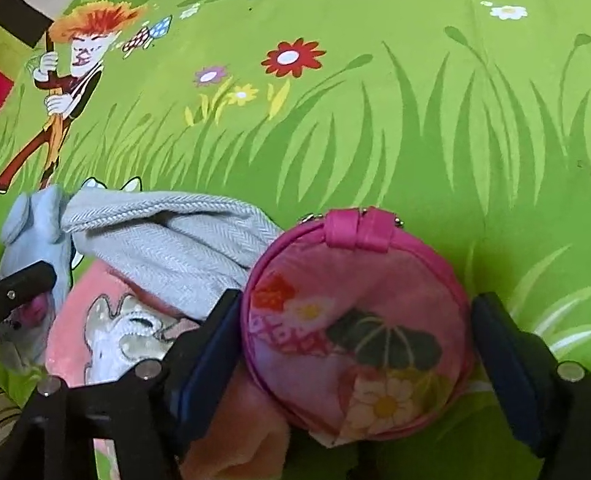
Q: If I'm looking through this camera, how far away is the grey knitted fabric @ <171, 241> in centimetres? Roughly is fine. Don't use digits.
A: Fifteen centimetres
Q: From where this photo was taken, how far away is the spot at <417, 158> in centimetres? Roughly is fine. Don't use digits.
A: Fifteen centimetres
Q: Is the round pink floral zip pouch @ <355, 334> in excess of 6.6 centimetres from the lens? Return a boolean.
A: True
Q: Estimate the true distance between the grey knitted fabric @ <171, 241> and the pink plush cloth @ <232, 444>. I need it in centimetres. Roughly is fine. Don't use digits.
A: Eight centimetres
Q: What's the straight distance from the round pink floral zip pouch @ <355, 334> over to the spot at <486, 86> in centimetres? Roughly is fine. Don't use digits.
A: Twelve centimetres
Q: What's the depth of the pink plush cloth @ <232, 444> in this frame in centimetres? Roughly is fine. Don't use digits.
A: Ten centimetres
